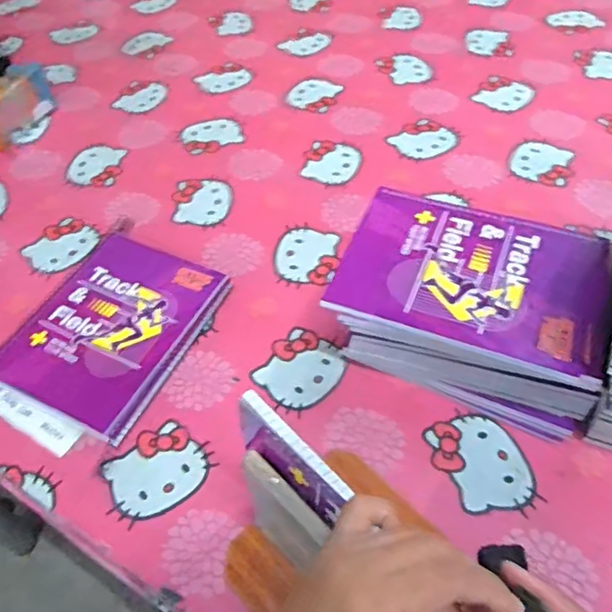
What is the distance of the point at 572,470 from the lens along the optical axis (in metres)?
0.467

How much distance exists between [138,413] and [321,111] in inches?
19.55

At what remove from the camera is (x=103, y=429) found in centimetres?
48.9

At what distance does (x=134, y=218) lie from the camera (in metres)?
0.668

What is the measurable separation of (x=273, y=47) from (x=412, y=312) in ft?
2.056

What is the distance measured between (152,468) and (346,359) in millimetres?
197

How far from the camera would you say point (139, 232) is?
648 mm

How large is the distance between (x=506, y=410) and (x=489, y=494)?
0.074m

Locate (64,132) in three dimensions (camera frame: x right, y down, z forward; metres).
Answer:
(-0.329, -0.237, 0.781)

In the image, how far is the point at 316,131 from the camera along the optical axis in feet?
2.522

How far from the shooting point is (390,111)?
0.785m

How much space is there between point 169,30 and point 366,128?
0.431 m

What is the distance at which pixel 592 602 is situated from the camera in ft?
1.342

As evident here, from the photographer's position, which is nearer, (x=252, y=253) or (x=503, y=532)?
(x=503, y=532)

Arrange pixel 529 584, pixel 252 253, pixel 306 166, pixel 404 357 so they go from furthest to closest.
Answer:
pixel 306 166
pixel 252 253
pixel 404 357
pixel 529 584

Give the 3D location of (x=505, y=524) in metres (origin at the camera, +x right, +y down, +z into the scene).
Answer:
(0.151, 0.165, 0.441)

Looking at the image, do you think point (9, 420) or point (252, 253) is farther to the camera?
point (252, 253)

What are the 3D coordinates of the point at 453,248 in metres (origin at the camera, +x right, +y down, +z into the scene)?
(0.126, -0.049, 0.496)

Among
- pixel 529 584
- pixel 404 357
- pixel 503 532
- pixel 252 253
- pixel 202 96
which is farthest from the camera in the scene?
pixel 202 96

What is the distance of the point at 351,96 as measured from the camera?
814mm

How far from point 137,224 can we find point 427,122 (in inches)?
15.62

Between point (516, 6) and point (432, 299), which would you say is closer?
point (432, 299)

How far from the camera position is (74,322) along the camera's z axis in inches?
21.82
